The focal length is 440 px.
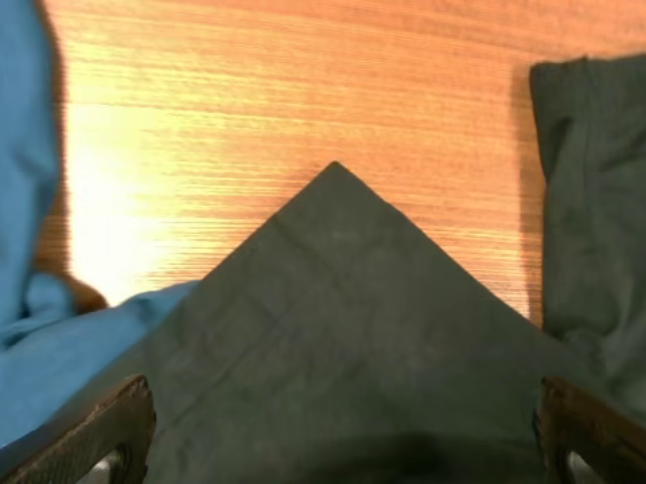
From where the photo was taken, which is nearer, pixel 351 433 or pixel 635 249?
pixel 351 433

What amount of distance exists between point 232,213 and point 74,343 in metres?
0.107

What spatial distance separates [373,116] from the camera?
0.289 m

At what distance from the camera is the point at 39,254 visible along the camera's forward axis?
9.85 inches

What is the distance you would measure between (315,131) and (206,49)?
3.41 inches

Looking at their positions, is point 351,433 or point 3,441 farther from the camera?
point 351,433

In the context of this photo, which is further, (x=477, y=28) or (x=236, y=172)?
(x=477, y=28)

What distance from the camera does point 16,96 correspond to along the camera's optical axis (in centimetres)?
25.3

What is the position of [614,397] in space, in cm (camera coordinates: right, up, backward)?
(18.7, -10.0, -26.6)

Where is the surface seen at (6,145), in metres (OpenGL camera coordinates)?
(-0.173, 0.053, -0.247)

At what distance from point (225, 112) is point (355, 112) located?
0.275ft

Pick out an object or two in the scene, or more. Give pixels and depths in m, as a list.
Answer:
- black cloth (347, 323): 0.259 m

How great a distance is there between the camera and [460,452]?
250mm

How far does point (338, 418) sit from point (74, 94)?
0.806ft

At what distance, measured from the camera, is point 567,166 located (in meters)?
0.293

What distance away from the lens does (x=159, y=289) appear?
0.776 feet

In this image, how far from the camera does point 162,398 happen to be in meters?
0.228

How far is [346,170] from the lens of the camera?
0.903 ft
